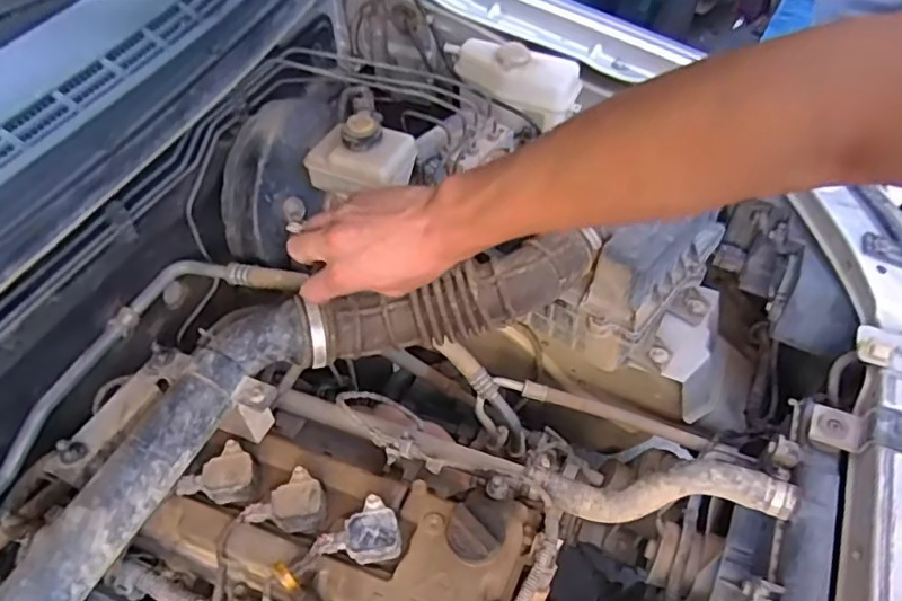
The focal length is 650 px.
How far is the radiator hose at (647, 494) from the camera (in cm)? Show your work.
Opposite edges: (534, 489), (791, 484)
True span ≈ 25.4 cm
Span in pixels = √((791 - 534)² + (489 - 484)²) = 257 px
Distance = focal length × true span / span in pixels = 650 × 25.4 / 257 = 64.2 cm
